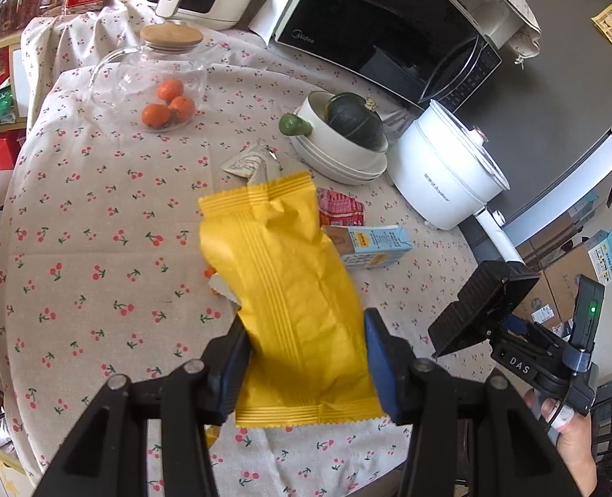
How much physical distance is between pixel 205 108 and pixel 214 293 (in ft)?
0.958

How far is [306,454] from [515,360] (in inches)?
7.84

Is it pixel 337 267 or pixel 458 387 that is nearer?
pixel 458 387

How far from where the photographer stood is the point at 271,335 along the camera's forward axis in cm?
10.1

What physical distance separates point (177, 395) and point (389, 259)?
0.978 ft

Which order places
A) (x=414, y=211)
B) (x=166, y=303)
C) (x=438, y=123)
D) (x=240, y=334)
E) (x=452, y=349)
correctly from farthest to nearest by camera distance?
(x=414, y=211), (x=438, y=123), (x=452, y=349), (x=166, y=303), (x=240, y=334)

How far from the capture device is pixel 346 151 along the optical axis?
34.5cm

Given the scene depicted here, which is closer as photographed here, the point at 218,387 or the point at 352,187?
the point at 218,387

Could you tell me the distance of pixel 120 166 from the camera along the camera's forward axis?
239mm

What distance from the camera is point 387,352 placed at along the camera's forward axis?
0.084 meters

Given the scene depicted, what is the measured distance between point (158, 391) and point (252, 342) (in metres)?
0.044

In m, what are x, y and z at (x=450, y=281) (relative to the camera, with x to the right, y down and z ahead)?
(0.259, 0.060, 0.427)

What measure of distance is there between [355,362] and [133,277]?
198mm

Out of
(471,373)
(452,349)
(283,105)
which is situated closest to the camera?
(452,349)

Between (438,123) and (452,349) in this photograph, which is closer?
(452,349)

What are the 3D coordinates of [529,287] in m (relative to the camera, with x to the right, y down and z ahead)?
(0.240, 0.042, 0.212)

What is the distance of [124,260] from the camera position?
20.0cm

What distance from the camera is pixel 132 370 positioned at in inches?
6.36

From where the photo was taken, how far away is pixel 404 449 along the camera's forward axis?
22.5 cm

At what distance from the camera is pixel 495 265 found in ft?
0.614

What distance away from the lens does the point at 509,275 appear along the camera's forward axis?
175mm

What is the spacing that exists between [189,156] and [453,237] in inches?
21.00

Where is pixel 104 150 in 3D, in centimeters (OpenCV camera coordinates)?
(-23.8, -11.6, 23.4)
